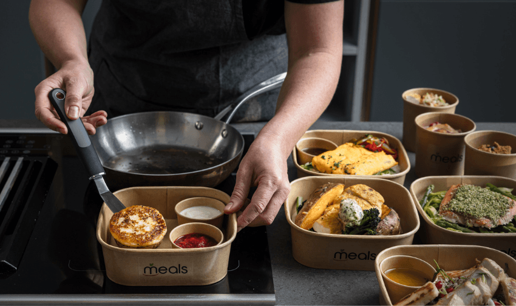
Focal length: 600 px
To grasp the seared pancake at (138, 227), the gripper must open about 8 centimetres.
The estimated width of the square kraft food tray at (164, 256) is 17 centimetres.
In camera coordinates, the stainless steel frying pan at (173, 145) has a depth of 108 centimetres.
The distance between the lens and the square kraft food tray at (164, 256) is 75 centimetres.
